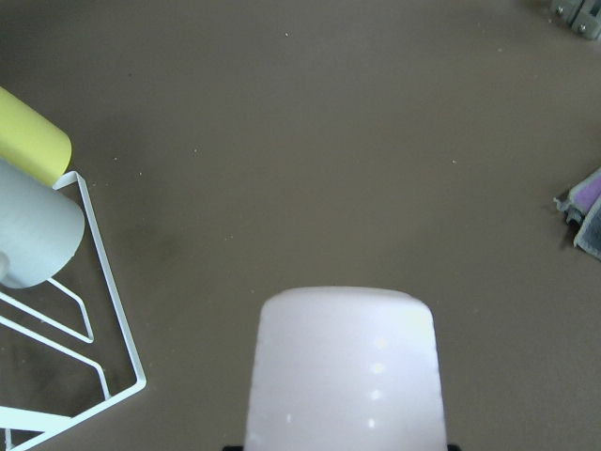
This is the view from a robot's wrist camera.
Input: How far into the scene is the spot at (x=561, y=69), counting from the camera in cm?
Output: 45 cm
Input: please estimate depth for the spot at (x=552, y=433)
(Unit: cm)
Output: 30 cm
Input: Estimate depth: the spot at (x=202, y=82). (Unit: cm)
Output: 49 cm
